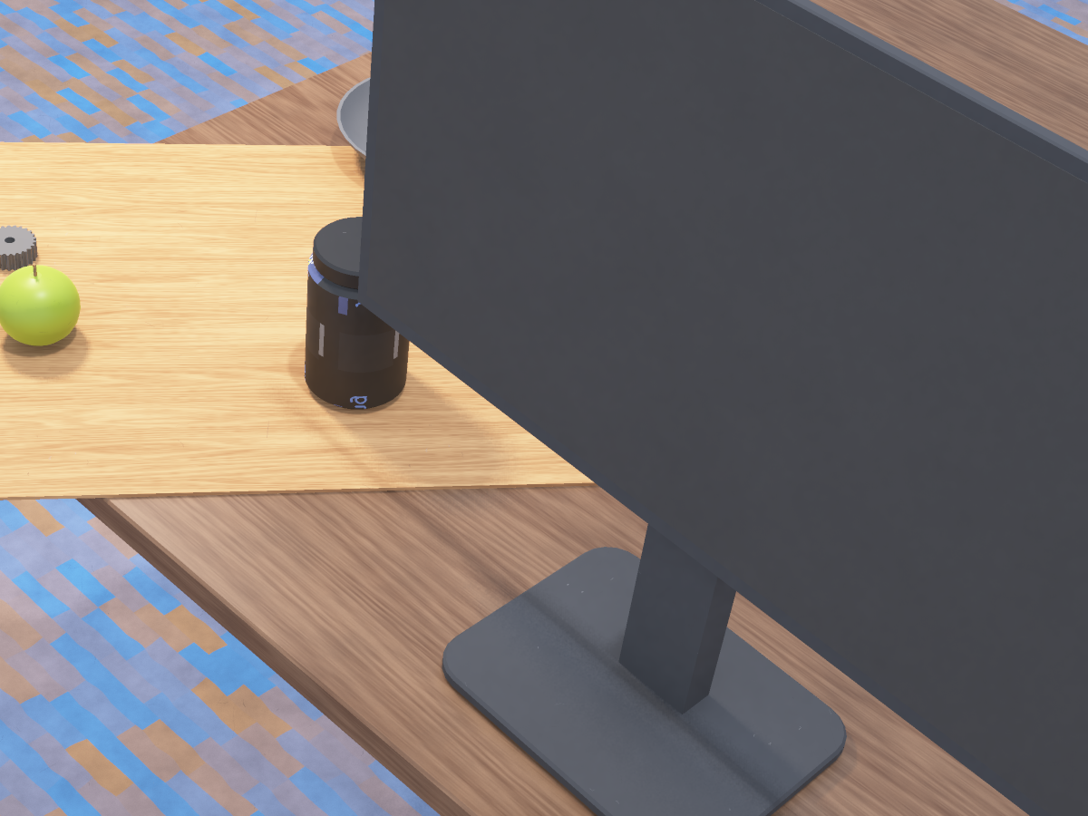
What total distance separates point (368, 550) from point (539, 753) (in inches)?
7.96

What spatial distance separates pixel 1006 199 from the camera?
769 millimetres

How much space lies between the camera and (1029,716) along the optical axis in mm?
886

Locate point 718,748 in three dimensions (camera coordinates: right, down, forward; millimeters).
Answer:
(107, 208, 1099)

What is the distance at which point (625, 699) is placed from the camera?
44.07 inches

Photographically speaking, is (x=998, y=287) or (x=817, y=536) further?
(x=817, y=536)

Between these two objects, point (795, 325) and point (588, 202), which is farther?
point (588, 202)

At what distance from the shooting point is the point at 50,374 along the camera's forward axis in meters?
1.296

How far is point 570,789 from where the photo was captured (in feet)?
3.511

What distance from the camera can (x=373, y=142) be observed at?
42.73 inches

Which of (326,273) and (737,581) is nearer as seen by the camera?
(737,581)

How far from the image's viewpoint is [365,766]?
2.147 meters

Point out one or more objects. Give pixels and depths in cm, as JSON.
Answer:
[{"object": "jar", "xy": [345, 329], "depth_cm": 124.9}]

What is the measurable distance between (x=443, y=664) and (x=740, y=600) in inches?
8.41

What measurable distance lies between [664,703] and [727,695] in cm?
4.2

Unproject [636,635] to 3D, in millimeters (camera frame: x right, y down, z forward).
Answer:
(57, 141, 1116)

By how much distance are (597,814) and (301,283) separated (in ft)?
1.752

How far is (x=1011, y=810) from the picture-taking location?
1101 millimetres
